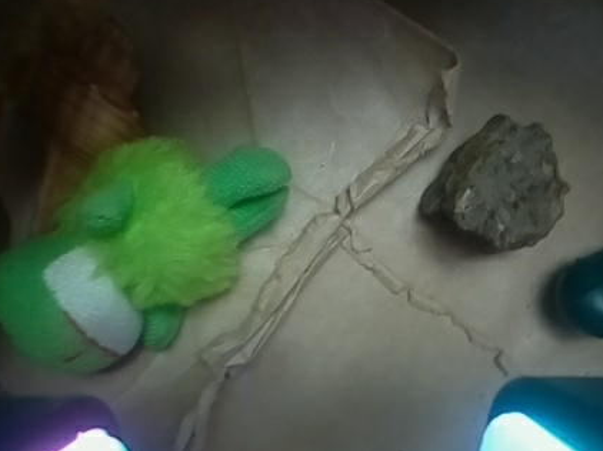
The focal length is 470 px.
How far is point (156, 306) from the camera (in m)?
0.114
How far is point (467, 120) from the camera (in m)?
0.133
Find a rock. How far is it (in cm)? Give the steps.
Position in the image: (499, 189)
Opposite edges: (455, 151), (555, 222)
Size in pixels = sqrt((555 - 455)^2 + (222 - 151)^2) = 123 px
Physical size: about 3.2 cm
Distance from the camera = focal length * physical size / size in pixels = 470 * 3.2 / 123 = 12.2 cm
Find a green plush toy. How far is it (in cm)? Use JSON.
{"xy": [143, 243], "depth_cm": 10.2}
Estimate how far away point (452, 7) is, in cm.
12.7
